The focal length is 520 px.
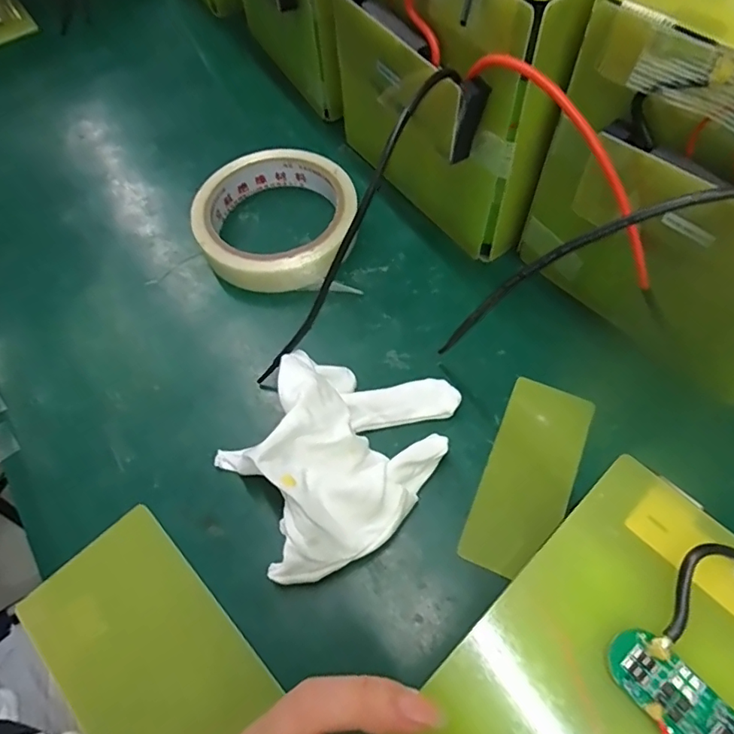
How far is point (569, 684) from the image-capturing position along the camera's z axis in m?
0.146

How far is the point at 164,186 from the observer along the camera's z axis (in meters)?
0.364

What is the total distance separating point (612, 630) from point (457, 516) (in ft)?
0.312

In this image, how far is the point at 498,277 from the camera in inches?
12.37

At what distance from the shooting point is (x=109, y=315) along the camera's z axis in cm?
31.0

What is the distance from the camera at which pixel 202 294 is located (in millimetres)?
314

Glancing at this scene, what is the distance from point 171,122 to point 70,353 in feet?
0.698

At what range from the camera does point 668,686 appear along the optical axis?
14.2cm

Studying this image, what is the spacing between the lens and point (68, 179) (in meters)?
0.368

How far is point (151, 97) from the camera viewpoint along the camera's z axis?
16.80 inches

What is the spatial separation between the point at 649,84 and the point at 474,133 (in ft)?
0.261

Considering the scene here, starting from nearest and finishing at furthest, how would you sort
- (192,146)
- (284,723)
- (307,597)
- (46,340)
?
(284,723), (307,597), (46,340), (192,146)

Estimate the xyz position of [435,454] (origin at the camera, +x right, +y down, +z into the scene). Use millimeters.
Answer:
(32, 41, 245)

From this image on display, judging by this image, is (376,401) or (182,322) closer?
(376,401)

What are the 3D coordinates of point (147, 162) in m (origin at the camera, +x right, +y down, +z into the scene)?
(-0.157, -0.146, 0.371)

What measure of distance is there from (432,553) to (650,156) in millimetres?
187

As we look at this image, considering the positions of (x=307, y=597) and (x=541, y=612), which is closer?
(x=541, y=612)

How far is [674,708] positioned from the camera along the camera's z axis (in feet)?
0.458

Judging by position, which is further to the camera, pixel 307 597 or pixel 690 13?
pixel 307 597

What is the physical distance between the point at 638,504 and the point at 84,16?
60.0 cm

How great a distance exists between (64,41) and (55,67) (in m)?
0.045

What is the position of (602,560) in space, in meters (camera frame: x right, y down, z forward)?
(0.073, 0.060, 0.161)

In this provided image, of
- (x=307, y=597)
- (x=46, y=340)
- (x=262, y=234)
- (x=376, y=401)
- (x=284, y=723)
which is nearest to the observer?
(x=284, y=723)
